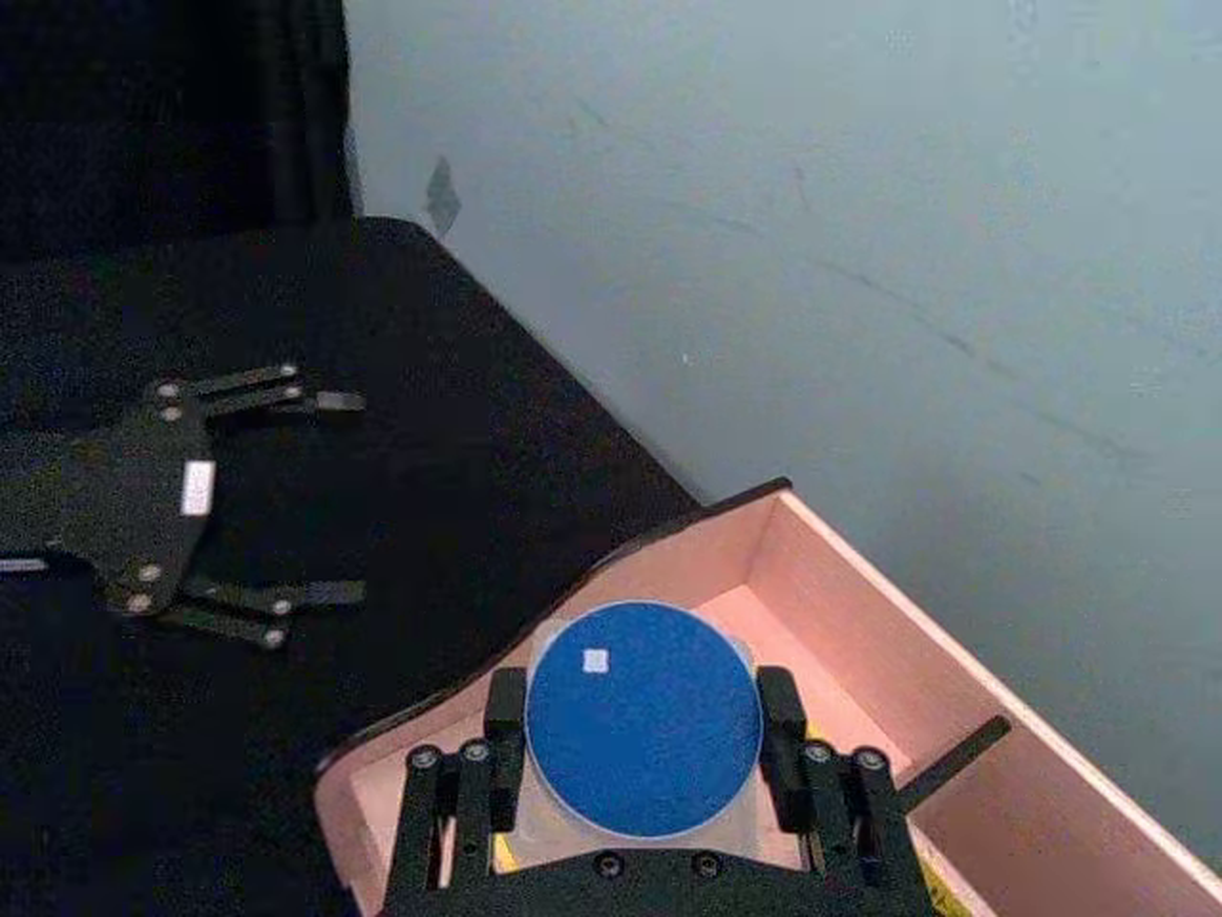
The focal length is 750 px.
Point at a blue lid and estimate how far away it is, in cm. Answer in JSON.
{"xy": [642, 702], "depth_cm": 15.1}
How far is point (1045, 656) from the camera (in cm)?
32.1
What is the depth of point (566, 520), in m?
0.454
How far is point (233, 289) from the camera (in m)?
0.599
